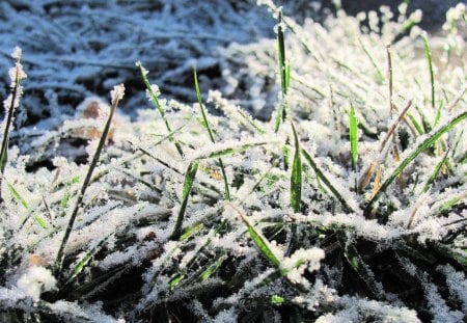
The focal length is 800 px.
the frost-covered stem at (x=89, y=176) depth estimate: 0.252 metres
Euclidean pixel (x=443, y=264)–the frost-covered stem at (x=89, y=176): 0.126 metres
pixel (x=332, y=242) distance from lens: 0.287 metres
pixel (x=442, y=249) to pixel (x=396, y=218) straight line: 0.019 metres
